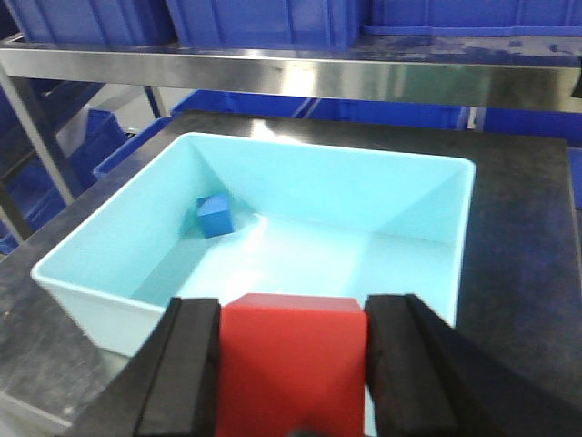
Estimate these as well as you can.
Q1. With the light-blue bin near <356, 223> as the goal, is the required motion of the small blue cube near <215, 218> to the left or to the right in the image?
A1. Right.

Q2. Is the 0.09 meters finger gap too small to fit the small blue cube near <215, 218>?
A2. No.

